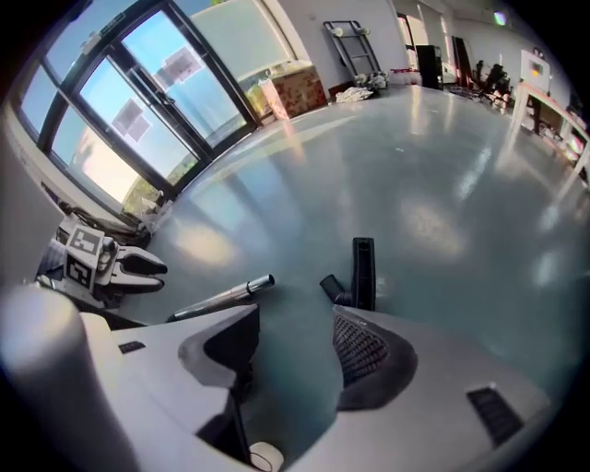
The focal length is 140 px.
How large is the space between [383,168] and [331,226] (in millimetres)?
311

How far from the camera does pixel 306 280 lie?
346 mm

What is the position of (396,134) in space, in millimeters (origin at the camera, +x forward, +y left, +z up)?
(504, -509, 516)

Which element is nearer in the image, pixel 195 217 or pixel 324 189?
pixel 324 189

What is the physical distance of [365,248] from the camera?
282 mm

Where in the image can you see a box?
(292, 88)

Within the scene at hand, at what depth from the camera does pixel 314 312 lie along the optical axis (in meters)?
0.298

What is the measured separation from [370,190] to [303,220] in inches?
9.43

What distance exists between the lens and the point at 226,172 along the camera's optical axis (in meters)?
1.096

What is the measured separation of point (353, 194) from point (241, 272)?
451 millimetres

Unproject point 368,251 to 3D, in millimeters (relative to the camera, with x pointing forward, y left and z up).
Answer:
(273, -156, -28)

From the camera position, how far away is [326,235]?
0.390 m

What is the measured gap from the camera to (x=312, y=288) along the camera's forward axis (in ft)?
1.083

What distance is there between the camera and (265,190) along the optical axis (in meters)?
0.644

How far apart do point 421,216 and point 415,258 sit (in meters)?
0.129

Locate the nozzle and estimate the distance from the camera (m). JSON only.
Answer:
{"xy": [362, 268], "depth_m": 0.262}

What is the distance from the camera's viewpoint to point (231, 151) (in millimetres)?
1507

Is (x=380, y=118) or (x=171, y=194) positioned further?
(x=171, y=194)

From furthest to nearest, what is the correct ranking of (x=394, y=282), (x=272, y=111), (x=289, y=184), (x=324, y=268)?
1. (x=272, y=111)
2. (x=289, y=184)
3. (x=324, y=268)
4. (x=394, y=282)
